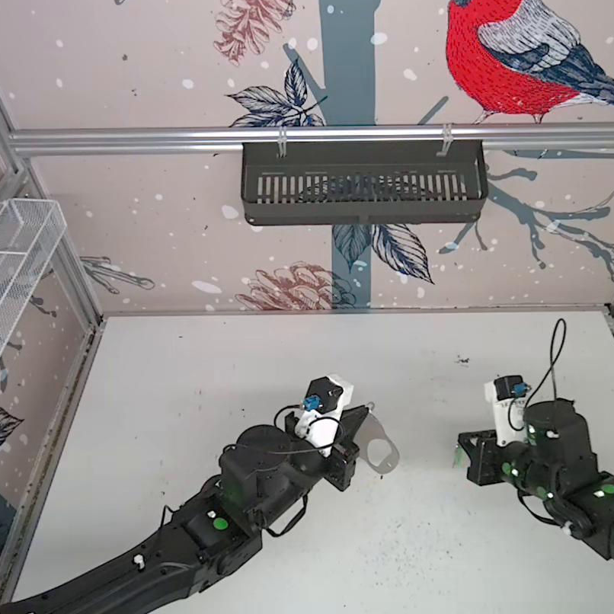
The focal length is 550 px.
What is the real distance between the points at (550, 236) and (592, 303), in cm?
23.6
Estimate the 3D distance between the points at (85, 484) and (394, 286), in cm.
74.6
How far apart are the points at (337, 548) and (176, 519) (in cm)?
39.4
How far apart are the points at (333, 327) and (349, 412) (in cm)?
60.8
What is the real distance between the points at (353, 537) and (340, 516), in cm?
4.3
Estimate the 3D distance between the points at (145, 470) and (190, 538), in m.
0.482
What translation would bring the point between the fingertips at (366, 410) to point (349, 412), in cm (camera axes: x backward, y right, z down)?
2.8, -2.3, 0.0
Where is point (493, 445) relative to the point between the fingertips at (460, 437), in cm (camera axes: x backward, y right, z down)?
10.4, 1.9, -0.5
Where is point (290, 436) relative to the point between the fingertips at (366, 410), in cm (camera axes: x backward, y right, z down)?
3.3, -9.8, 3.0
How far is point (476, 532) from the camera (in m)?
0.915
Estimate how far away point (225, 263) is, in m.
1.208
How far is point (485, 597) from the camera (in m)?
0.852
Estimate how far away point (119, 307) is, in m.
1.286
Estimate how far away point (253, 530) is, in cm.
58.9
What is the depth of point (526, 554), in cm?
88.6
